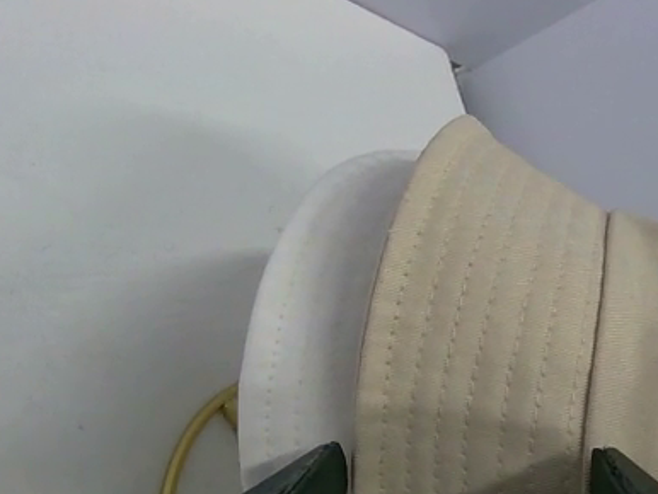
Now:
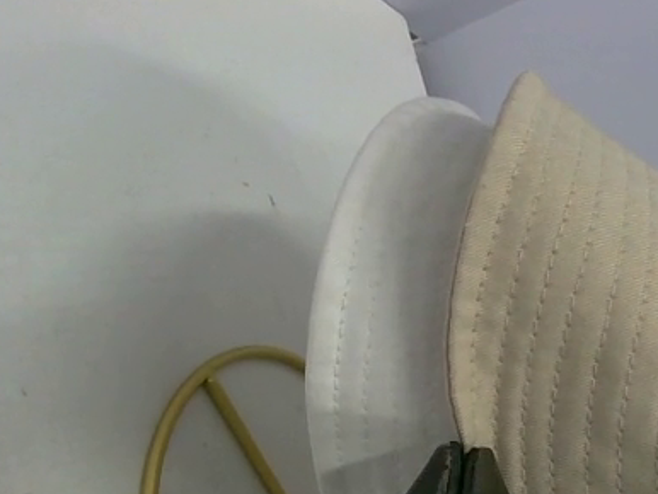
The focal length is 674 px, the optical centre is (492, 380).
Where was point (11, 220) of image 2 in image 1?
[48, 273]
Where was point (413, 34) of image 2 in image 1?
[455, 64]
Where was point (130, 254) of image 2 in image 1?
[155, 295]
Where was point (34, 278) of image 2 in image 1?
[67, 321]
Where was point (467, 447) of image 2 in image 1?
moved
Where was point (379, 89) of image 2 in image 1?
[413, 121]
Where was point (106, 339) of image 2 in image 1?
[130, 371]
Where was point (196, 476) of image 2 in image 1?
[211, 490]
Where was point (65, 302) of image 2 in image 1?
[93, 340]
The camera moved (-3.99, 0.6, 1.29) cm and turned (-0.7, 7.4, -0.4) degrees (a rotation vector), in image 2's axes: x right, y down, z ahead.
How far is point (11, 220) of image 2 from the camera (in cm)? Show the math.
Match in image 1: (48, 273)
Lens distortion: too large to triangulate
Depth ≈ 19.0 cm
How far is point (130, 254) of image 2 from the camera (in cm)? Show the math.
Match in image 1: (155, 295)
Lens distortion: small
Without the rotation = (155, 295) rotated by (0.7, -7.4, 0.4) degrees = (38, 277)
Disparity in x = 38 − 130 = -92 px
Pixels from centre = 38 − 492 = -454 px
Depth = (focal length × move right − pixels from centre × move ahead) ÷ disparity = (674 × (-3.99) − (-454) × 1.29) ÷ (-92) = (-2689.26 − (-585.66)) ÷ (-92) = -2103.6 ÷ (-92) = 22.9 cm
